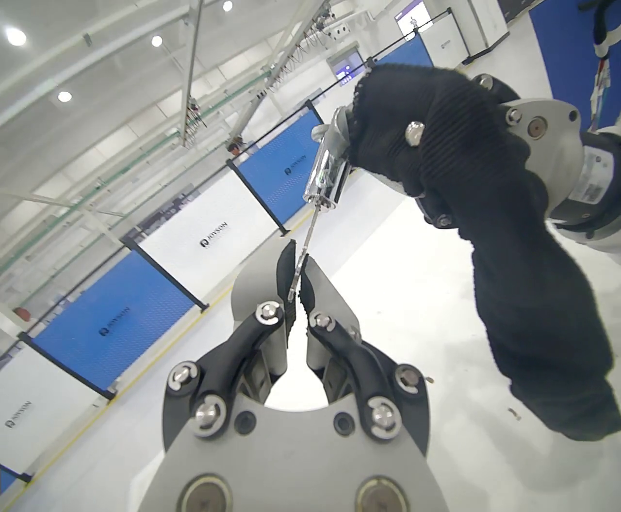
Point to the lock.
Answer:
[326, 170]

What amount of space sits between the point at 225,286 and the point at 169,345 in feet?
3.025

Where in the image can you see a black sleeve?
[436,145]

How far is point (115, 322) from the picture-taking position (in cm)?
252.2

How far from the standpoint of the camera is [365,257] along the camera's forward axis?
0.534m

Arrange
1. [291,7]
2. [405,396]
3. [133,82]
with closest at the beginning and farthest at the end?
1. [405,396]
2. [133,82]
3. [291,7]

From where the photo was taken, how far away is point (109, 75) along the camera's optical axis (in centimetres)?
298.7

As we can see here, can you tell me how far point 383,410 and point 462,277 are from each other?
0.361 meters

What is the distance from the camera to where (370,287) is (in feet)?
1.473

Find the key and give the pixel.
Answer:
(310, 232)

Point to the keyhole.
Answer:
[318, 203]

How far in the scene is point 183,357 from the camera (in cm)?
219.7

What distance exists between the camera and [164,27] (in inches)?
103.75

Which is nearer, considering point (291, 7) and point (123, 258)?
point (123, 258)

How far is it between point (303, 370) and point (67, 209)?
5568mm

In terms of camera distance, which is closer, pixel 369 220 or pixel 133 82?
pixel 369 220

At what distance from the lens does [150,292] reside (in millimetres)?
2635

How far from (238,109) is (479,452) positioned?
19.002 feet

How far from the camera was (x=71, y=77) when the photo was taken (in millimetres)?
2368

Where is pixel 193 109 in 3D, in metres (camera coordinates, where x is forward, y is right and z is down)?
(4.212, -1.926, -2.796)

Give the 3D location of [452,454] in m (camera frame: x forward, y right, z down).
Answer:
(0.198, 0.143, 0.179)
